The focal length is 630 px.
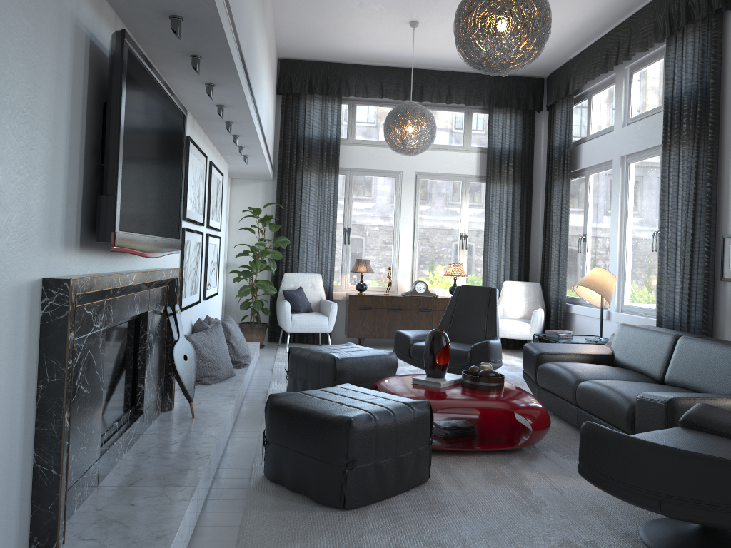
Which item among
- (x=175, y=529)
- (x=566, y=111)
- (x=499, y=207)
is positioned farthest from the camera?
(x=499, y=207)

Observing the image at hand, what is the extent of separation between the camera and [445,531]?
7.77 ft

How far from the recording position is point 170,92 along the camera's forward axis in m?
2.78

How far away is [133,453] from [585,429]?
182cm

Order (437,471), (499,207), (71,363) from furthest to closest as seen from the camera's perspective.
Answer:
(499,207)
(437,471)
(71,363)

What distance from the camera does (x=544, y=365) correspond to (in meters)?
4.32

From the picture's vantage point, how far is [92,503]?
2.12m

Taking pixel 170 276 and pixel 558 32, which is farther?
pixel 558 32

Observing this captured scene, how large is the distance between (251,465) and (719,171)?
12.5 ft

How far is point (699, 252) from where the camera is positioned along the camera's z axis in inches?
183

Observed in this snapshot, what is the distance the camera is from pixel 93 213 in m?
2.20

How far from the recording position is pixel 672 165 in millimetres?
5000

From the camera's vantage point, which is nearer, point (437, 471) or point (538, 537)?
point (538, 537)

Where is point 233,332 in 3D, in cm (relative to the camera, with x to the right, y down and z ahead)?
(-100, 63, 475)

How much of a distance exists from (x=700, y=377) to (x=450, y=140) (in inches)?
185

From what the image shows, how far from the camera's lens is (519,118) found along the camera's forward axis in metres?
7.64

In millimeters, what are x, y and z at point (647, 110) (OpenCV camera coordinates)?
(2534, -1237, 5678)

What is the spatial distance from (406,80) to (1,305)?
642cm

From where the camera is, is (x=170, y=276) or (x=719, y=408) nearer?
(x=719, y=408)

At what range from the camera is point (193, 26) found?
2.47 m

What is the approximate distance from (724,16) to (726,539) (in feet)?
12.6

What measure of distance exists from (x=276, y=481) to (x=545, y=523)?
1.13 meters

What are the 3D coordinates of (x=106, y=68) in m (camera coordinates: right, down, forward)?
(-0.93, -0.65, 2.27)
